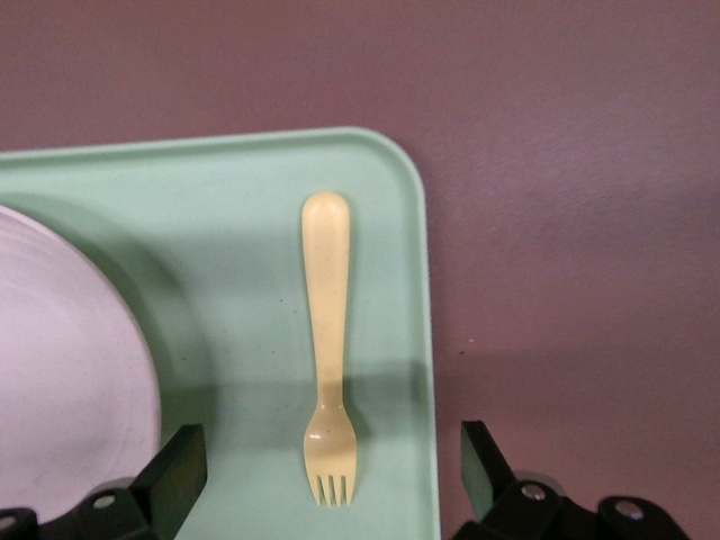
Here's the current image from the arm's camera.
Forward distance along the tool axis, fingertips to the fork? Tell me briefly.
0.047m.
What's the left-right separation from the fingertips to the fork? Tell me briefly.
Close to 0.006m to the left.
